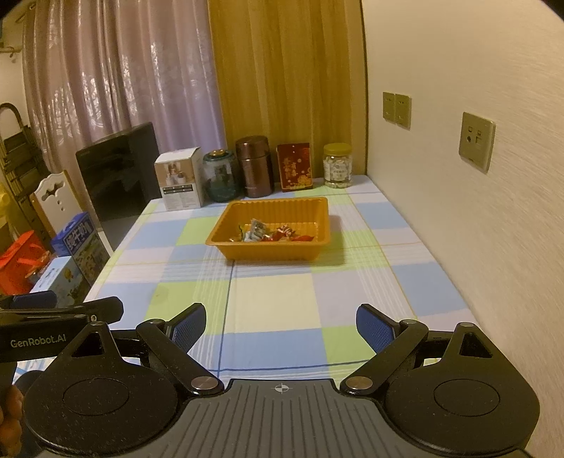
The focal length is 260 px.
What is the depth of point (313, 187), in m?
0.891
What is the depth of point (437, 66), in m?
0.371
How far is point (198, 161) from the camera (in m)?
0.817
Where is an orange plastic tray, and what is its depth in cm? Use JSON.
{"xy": [225, 226], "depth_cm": 64.7}
